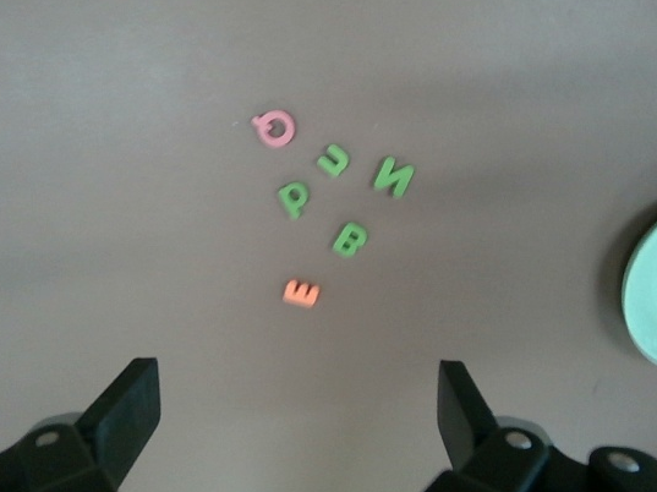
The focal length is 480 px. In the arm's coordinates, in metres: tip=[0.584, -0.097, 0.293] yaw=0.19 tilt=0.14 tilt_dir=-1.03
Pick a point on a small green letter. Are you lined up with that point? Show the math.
Small green letter: at (393, 178)
Going straight down, the gripper lands at: (301, 204)
Gap right in the image ≈ 0.089 m
Gap up in the image ≈ 0.023 m
Image right, in the arm's axes = (cos(yaw), sin(yaw)) = (cos(0.19), sin(0.19)) = (0.982, 0.189)
Image up, in the arm's axes = (-sin(yaw), cos(yaw)) = (-0.189, 0.982)
Move = gap right * image right + gap up * image up = 0.089 * (0.982, 0.189) + 0.023 * (-0.189, 0.982) = (0.083, 0.039) m
Target = tip + move = (0.584, -0.097) + (0.083, 0.039) = (0.667, -0.058) m
Length of the move = sqrt(0.083^2 + 0.039^2) = 0.092 m
Lined up (within 0.02 m)? 0.092 >= 0.02, so no
